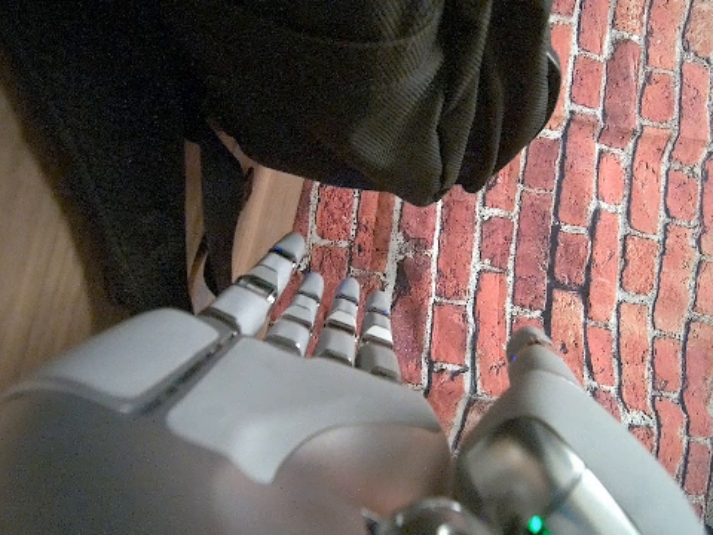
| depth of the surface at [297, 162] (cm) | 17.2 |
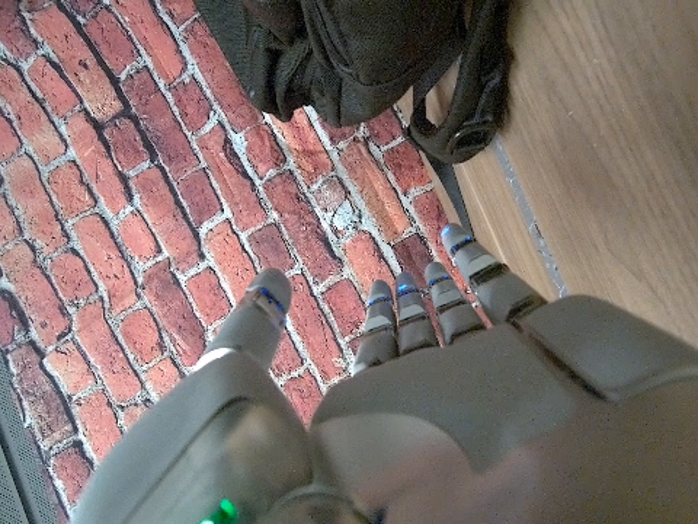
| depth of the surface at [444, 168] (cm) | 41.1 |
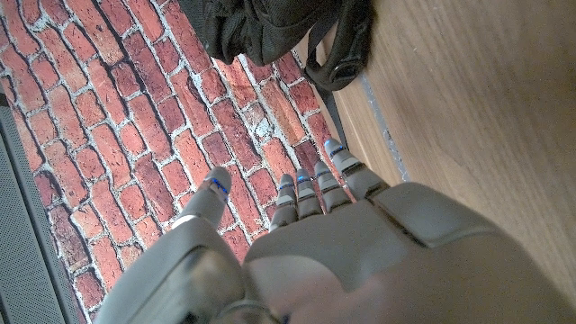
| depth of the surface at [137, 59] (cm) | 56.8 |
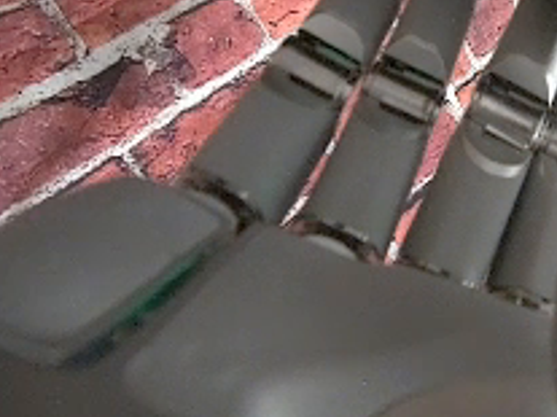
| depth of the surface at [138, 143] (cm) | 61.2 |
